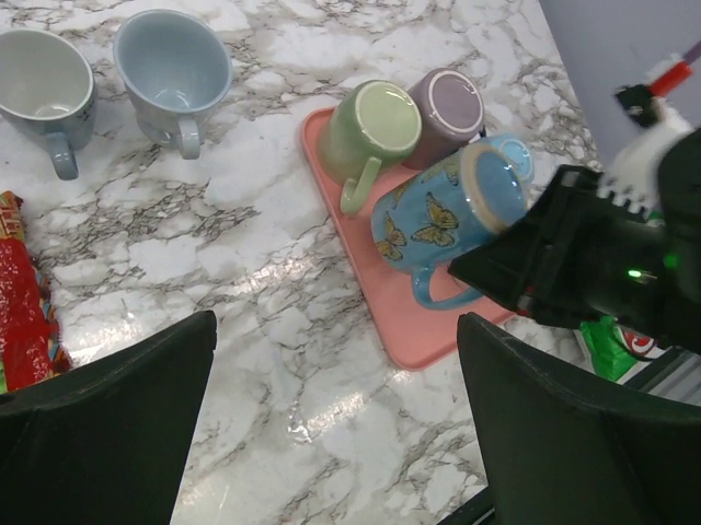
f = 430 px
If the gripper closed right now aiming at the blue butterfly mug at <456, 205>, on which side of the blue butterfly mug, from the camera's view, would the gripper close, left or right?
A: left
B: right
Answer:
A
If I crop a thin strip at a time from the right side, which of the blue butterfly mug or the red snack packet at <33, 354> stays in the picture longer?
A: the blue butterfly mug
B: the red snack packet
Answer:
B
